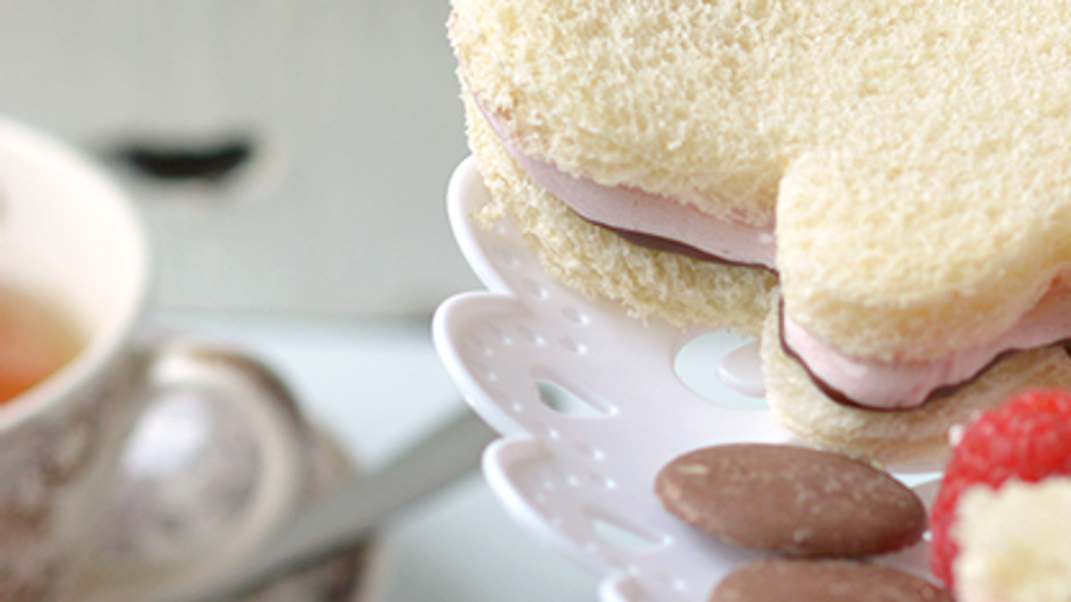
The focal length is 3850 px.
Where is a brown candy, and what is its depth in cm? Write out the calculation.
Position in the image: (790, 500)
Endpoints: (654, 480), (923, 521)
Apparent size = sqrt((923 - 654)^2 + (521 - 480)^2) = 272 px
Physical size: about 2.4 cm
Distance = focal length * physical size / apparent size = 3850 * 2.4 / 272 = 34.0 cm
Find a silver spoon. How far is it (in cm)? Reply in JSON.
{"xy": [326, 521], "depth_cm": 51.3}
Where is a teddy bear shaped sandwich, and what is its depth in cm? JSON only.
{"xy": [928, 121], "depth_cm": 36.2}
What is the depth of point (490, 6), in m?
0.366
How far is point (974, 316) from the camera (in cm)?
34.5
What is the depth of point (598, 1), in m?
0.370
